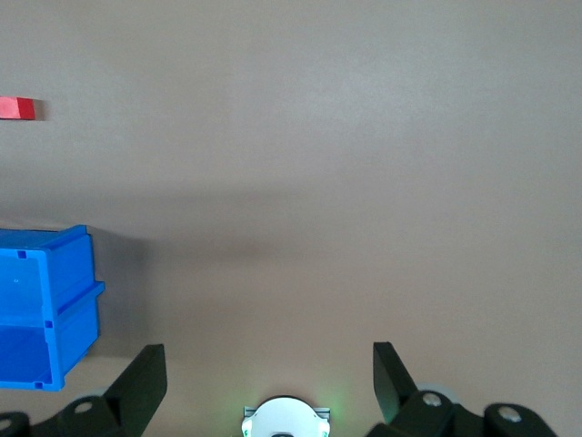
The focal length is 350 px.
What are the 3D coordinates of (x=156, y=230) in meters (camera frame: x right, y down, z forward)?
(-0.261, 0.021, 0.673)

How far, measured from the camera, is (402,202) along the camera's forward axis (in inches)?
25.20

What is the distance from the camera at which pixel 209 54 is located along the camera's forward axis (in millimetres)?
595

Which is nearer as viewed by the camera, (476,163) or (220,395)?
(476,163)

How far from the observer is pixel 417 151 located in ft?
2.03

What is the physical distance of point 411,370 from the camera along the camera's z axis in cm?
71.9

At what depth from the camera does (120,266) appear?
2.274 ft

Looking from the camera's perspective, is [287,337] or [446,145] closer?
[446,145]

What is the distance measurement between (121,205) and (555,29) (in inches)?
31.70

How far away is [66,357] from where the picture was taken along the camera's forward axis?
2.007ft

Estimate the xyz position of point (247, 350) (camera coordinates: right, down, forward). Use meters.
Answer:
(-0.094, 0.268, 0.725)

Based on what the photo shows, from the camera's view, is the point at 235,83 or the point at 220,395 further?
the point at 220,395

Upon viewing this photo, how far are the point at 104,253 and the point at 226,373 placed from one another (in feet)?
1.15

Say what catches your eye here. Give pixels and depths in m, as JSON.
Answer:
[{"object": "red cube", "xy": [16, 107], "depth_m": 0.592}]

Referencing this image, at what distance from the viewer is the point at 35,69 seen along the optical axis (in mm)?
613

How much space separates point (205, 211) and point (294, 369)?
373 mm

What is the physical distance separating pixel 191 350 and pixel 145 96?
1.650ft

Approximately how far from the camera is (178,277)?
693 millimetres
